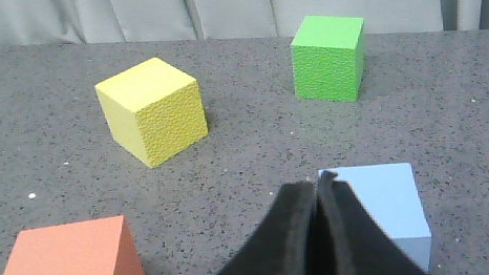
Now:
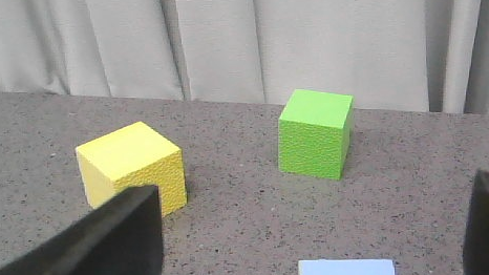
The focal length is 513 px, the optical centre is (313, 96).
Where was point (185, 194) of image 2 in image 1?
[205, 124]
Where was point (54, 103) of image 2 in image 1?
[71, 51]
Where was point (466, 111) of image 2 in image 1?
[481, 27]
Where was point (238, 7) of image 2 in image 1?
out of view
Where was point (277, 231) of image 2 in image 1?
[298, 152]
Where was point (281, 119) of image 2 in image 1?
[293, 44]
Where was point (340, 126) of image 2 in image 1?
[353, 47]
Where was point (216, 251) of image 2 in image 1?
[241, 174]
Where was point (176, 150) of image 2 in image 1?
[192, 81]
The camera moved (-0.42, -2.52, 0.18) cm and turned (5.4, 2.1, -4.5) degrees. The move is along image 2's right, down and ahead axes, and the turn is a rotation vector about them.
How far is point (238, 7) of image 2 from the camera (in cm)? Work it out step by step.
In image 1: out of view, so can't triangulate
Estimated depth ≈ 55.0 cm
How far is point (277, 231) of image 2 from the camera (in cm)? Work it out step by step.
In image 1: (298, 152)
Lens distortion: small
Without the rotation = (298, 152) rotated by (-5.4, -2.1, 4.5) degrees = (272, 200)
Shift in y = 200 - 231 = -31 px
Pixels from centre = 200 - 96 = 104 px
Depth = (focal length × move down - pixels from centre × move ahead) / shift = (513 × (-2.52) - 104 × 0.18) / (-31) = (-1292.76 - 18.72) / (-31) = -1311.48 / (-31) = 42.3 cm
